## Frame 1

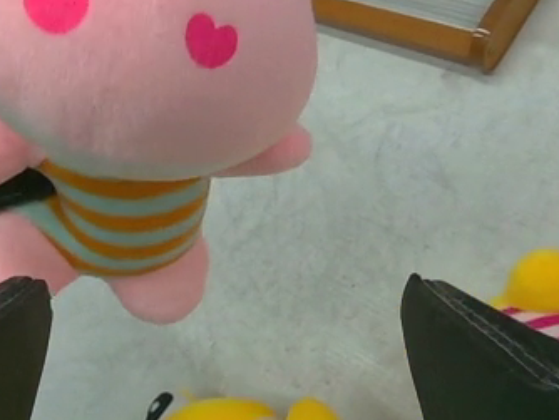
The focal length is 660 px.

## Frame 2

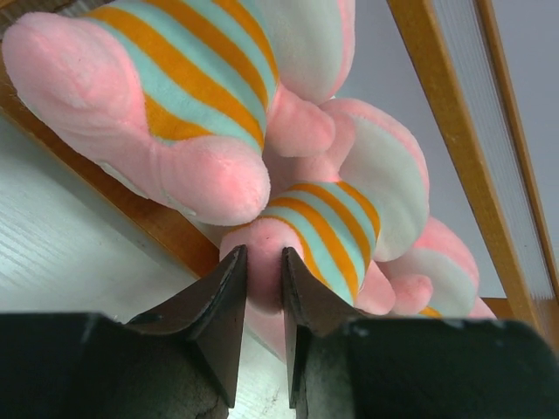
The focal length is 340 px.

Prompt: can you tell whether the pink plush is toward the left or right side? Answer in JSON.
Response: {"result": "left"}

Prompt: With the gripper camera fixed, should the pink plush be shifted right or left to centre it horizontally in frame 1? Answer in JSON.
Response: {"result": "right"}

